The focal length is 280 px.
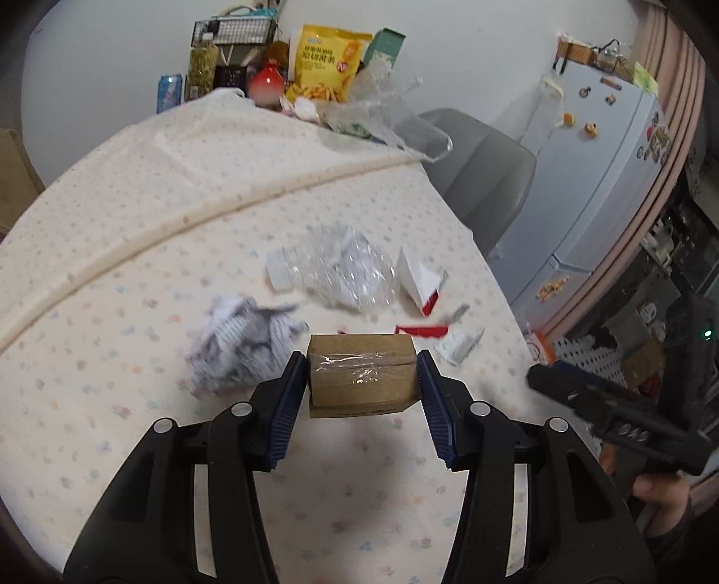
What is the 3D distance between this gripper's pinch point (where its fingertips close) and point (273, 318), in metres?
0.051

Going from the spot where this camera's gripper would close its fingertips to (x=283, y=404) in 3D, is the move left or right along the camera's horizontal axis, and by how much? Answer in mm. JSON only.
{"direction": "left", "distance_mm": 24}

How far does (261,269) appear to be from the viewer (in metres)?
0.223

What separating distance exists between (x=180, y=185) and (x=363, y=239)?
0.238 meters

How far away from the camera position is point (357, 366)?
0.352 feet

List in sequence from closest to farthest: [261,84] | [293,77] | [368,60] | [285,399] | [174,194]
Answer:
[285,399] < [174,194] < [261,84] < [293,77] < [368,60]

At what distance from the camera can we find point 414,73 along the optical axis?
791 millimetres

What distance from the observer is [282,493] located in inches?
4.56

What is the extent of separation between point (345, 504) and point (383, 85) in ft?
1.749

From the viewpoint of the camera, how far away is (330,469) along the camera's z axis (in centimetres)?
13.4

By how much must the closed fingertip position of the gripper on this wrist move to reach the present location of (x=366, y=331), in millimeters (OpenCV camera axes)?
(6, -1, 82)

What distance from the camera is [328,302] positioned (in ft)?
0.726

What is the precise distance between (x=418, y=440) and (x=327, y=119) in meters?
0.493

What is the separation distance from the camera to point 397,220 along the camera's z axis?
34.7 centimetres

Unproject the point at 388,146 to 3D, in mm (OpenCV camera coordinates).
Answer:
(67, -317, 560)

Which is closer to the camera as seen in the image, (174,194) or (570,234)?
(174,194)

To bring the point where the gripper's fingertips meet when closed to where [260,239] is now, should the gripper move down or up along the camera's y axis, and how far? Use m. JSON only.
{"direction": "up", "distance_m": 0.081}

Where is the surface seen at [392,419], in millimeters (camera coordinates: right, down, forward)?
(22, 87, 167)

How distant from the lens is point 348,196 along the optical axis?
35.6 centimetres

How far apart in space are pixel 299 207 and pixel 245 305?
0.192m

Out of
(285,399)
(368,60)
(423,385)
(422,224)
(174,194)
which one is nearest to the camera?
(285,399)

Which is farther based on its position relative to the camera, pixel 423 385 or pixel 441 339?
pixel 441 339

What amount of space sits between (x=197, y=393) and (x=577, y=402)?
23.3 cm

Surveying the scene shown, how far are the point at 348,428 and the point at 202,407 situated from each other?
0.295ft

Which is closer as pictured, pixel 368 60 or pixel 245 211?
pixel 245 211

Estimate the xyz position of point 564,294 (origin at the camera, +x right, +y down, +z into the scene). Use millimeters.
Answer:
(1021, 33, 1097)

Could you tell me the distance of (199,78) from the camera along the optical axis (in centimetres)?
49.8
